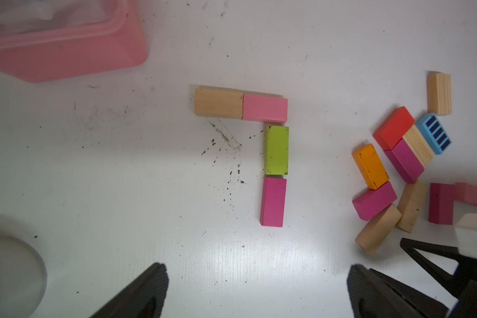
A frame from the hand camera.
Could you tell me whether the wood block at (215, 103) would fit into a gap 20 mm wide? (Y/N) N
